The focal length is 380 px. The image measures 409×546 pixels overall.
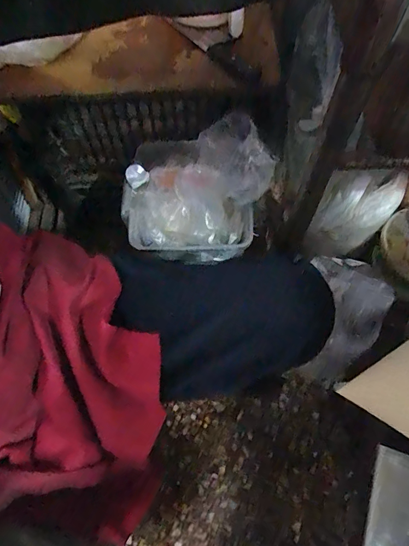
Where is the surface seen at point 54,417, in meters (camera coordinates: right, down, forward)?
(-0.165, 0.159, 0.413)

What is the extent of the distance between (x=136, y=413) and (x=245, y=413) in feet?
1.578

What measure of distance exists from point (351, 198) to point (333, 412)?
0.457 m

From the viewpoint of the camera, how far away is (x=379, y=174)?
818 millimetres

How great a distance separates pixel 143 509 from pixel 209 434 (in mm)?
369

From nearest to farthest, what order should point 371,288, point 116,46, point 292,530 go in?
point 371,288, point 116,46, point 292,530

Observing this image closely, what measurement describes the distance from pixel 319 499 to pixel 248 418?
20.4 centimetres

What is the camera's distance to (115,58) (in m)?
0.627

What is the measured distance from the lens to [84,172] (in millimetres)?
815

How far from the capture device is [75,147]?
0.774m

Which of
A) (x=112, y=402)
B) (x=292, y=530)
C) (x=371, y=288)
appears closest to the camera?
(x=112, y=402)

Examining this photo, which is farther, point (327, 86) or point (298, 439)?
point (298, 439)

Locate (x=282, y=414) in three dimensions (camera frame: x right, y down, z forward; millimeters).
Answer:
(172, 312, 825)

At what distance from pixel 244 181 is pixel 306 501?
64.9 centimetres

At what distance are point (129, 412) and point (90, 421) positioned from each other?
0.046m

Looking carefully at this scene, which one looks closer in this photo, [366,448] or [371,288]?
[371,288]

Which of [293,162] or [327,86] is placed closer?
[327,86]

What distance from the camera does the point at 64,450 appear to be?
407mm

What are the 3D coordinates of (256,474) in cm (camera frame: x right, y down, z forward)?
(11.0, 42.6, 79.3)

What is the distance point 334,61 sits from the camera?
631 mm

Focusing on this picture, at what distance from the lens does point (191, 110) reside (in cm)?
66.7

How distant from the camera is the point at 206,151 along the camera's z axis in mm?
683

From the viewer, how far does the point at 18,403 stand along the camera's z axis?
41.2cm
